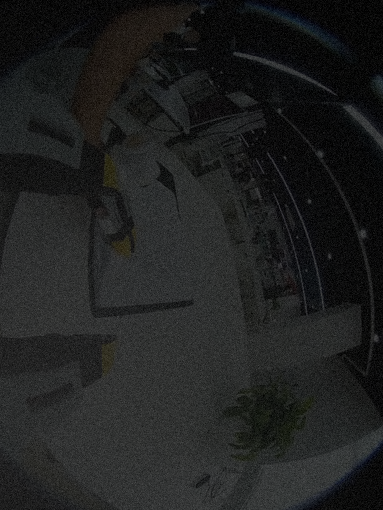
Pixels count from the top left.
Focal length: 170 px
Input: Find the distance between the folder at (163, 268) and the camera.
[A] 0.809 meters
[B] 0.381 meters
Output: B
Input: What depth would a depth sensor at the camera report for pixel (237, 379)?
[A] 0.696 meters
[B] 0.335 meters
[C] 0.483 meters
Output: A
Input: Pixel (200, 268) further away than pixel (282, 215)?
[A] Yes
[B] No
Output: B
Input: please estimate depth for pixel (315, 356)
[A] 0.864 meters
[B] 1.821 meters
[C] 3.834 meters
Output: B
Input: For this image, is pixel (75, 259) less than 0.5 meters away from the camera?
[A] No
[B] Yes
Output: B
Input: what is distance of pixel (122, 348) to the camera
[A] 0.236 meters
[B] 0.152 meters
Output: A
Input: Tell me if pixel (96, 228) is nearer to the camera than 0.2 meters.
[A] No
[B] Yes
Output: A
